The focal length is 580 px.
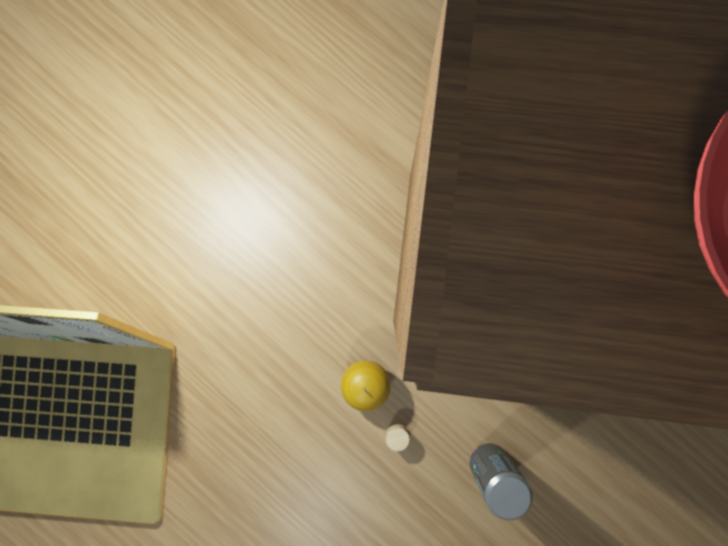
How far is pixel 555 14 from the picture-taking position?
27.5 centimetres

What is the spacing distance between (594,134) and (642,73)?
37mm

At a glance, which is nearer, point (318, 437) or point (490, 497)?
point (490, 497)

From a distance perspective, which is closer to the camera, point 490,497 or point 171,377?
point 490,497

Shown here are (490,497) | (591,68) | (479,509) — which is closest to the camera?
(591,68)

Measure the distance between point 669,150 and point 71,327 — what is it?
1.989 feet

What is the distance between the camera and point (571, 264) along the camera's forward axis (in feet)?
0.891

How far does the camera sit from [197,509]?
31.22 inches

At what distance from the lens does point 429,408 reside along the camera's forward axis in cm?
78.4

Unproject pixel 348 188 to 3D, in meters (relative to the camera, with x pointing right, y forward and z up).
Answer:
(-0.021, 0.798, 0.116)

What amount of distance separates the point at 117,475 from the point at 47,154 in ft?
1.497

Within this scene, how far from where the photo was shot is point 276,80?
806 millimetres

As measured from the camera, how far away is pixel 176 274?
0.804 metres

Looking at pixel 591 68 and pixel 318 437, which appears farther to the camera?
pixel 318 437

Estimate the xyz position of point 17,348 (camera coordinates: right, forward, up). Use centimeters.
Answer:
(-47.6, 79.8, -10.3)

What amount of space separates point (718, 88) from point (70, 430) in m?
0.824

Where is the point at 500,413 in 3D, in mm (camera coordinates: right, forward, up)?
(184, 780, -189)

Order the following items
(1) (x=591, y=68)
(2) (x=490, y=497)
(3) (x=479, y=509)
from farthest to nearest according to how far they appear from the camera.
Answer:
(3) (x=479, y=509) > (2) (x=490, y=497) > (1) (x=591, y=68)

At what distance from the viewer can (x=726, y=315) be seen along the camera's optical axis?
0.879 feet

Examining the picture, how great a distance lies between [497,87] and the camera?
27.5 cm

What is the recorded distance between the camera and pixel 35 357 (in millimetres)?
796

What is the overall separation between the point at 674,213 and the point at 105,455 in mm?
769

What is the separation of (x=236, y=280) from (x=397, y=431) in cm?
29.8
